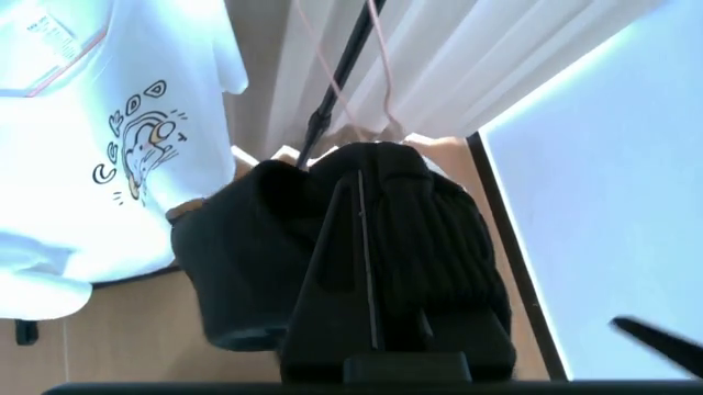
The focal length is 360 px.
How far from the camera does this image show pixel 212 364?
115.8 cm

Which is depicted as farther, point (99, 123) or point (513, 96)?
point (513, 96)

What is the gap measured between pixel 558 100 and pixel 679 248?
0.604m

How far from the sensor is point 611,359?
4.230 feet

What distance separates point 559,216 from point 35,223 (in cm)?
152.3

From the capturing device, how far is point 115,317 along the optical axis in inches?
43.81

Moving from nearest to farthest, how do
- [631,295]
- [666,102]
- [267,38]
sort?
[267,38], [666,102], [631,295]

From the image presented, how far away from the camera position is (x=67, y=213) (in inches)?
18.30

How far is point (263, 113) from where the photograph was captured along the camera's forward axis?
3.293 ft

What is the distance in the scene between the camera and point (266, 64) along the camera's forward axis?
81.1 centimetres

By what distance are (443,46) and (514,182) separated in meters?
0.849

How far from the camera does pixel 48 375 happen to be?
102.2 cm

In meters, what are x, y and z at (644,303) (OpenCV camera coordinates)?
(0.958, 0.345, 1.159)

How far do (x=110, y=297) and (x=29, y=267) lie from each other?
0.821m

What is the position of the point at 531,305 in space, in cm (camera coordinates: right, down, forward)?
(79.5, 47.3, 156.6)

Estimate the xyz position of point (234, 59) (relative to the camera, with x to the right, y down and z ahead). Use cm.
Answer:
(-19.8, -23.8, 61.7)

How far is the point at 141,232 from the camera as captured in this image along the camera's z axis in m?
0.662

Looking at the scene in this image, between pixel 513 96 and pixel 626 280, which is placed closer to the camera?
pixel 626 280

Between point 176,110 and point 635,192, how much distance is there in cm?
131.1

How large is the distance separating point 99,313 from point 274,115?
32.34 inches

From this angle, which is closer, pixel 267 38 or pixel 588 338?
pixel 267 38

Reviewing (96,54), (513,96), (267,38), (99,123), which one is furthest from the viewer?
(513,96)

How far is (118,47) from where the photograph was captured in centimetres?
39.5
